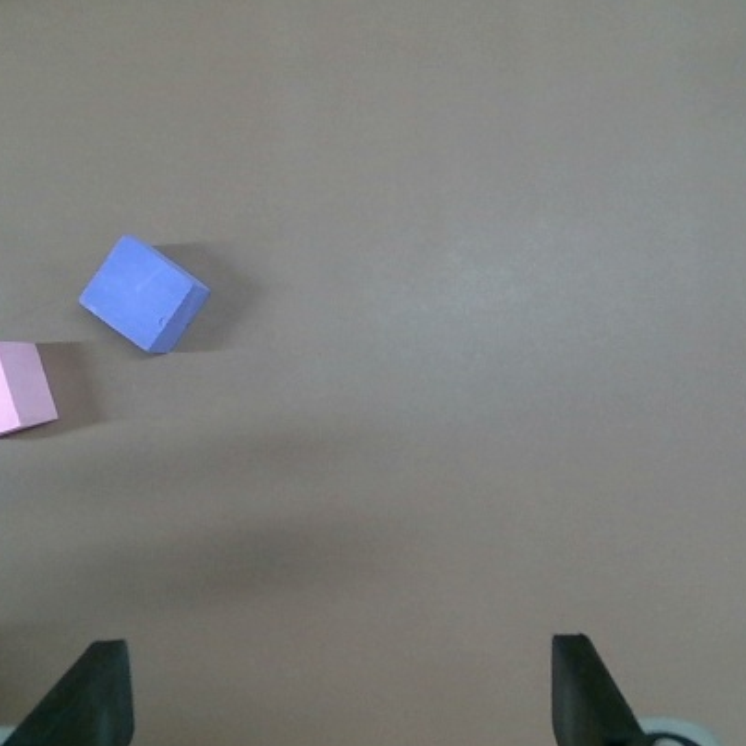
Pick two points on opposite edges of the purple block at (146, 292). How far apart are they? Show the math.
Actual span ≈ 6.2 cm
Edges: (118, 333), (169, 261)
Apparent span = √((169 - 118)² + (333 - 261)²) = 88 px
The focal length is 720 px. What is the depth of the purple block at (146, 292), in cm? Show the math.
Distance from the camera = focal length × actual span / apparent span = 720 × 6.2 / 88 = 50.7 cm
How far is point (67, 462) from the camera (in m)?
0.56
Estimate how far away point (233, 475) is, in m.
0.56
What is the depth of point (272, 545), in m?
0.56
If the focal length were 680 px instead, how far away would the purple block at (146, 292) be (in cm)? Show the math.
Distance from the camera = focal length × actual span / apparent span = 680 × 6.2 / 88 = 47.9 cm
